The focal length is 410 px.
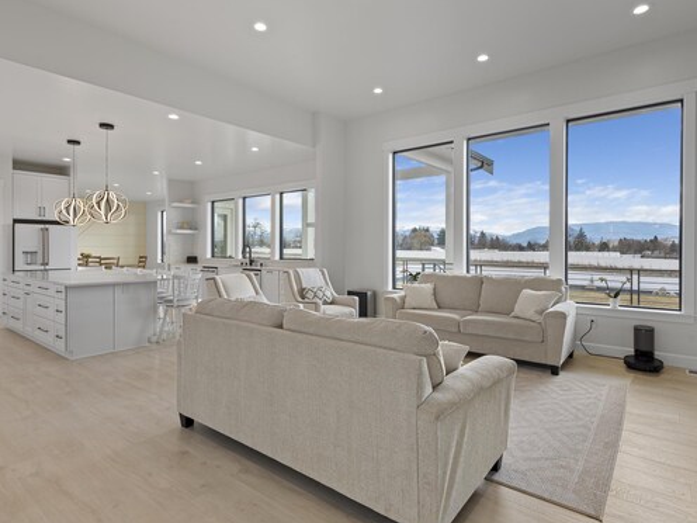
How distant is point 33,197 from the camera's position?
733cm

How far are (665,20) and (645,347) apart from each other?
3.18 metres

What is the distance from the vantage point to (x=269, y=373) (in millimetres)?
2200

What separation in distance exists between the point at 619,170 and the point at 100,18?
5606mm

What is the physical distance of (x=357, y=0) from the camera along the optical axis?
3.50 m

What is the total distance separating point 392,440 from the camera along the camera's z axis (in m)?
1.70

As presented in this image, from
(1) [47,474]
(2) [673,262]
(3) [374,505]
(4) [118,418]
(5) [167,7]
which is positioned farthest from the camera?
(2) [673,262]

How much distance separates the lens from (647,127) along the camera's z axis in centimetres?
447

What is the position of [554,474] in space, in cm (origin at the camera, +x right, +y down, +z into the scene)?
(112, 115, 226)

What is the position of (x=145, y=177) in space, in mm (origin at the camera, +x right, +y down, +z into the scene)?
(-4645, -1920, 9317)

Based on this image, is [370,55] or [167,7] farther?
[370,55]

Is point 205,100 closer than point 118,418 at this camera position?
No

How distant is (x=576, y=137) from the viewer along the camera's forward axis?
488 cm

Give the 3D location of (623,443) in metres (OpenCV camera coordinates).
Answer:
(1.74, 1.15, 2.63)

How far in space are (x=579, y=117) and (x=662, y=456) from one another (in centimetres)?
376

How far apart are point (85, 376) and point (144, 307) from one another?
4.25 ft

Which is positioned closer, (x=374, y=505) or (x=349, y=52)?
(x=374, y=505)

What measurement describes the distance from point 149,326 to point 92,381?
56.9 inches

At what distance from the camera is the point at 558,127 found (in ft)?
16.0

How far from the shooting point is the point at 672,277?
4363 millimetres

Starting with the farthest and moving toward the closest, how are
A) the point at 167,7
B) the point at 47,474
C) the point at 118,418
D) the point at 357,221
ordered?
the point at 357,221
the point at 167,7
the point at 118,418
the point at 47,474

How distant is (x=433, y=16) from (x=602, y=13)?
5.13 ft

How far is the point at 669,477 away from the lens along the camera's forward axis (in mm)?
2241
